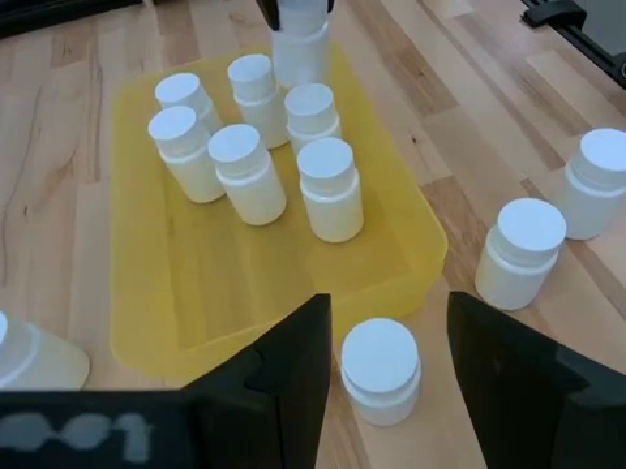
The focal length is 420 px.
the basket located at (x=196, y=300) distance from lens:
30.8 centimeters
the basket located at (x=196, y=300) distance from the spot at (x=540, y=20):
43.3 centimeters
the spot at (x=540, y=20) camera range:
41.8 centimeters
the spot at (x=217, y=156) distance to camera:
28.4 centimeters
the spot at (x=367, y=121) depth:
29.9 centimeters
distance camera to the spot at (x=183, y=312):
30.4 centimeters
